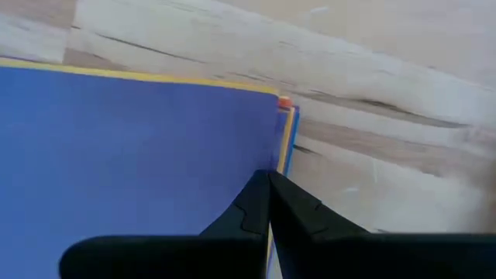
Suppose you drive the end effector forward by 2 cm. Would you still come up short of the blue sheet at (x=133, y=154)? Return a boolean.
False
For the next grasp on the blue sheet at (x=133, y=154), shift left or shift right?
Left.
